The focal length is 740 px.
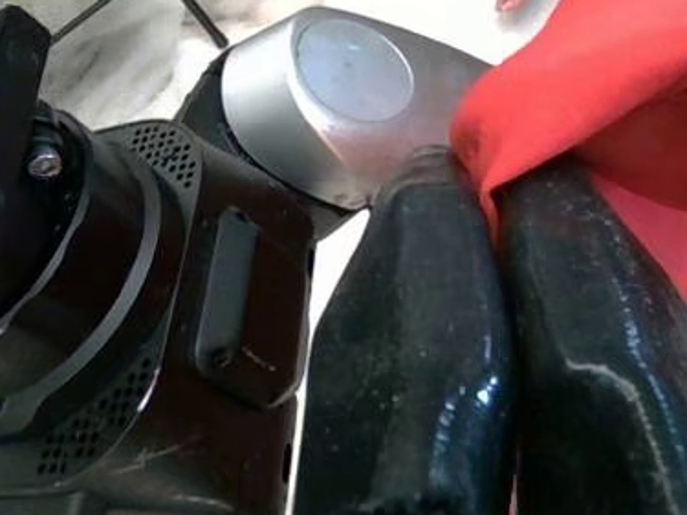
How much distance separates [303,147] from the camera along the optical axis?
0.308 metres

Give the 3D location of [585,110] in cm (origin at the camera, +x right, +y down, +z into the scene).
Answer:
(2.4, -1.4, 7.0)

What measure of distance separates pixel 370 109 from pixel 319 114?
2.3cm

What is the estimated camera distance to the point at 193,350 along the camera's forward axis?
0.205 meters

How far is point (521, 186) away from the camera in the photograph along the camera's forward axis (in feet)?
0.224

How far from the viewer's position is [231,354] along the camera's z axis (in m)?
0.210

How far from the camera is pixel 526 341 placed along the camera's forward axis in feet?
0.195

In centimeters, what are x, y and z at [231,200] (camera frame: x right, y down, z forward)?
(-3.5, -1.8, 23.9)

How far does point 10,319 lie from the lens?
0.170 meters

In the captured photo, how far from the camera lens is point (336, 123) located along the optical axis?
303 mm

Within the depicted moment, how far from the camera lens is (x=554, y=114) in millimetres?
70

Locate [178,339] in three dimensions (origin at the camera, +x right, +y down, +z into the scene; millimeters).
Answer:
(-43, 21, 202)

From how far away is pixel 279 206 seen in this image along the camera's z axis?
0.274 metres
